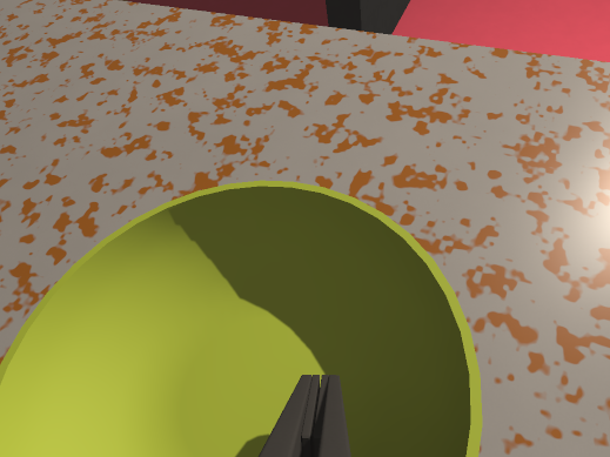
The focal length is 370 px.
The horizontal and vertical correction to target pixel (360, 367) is 0.014 m to the right and 0.001 m up.
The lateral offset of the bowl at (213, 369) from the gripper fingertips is 0.045 m to the left.
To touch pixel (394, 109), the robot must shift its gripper 0.035 m to the right, 0.108 m up and 0.124 m forward.
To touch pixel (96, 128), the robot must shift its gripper 0.151 m to the left, 0.099 m up and 0.136 m forward.
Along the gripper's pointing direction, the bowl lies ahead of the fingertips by 0.020 m.
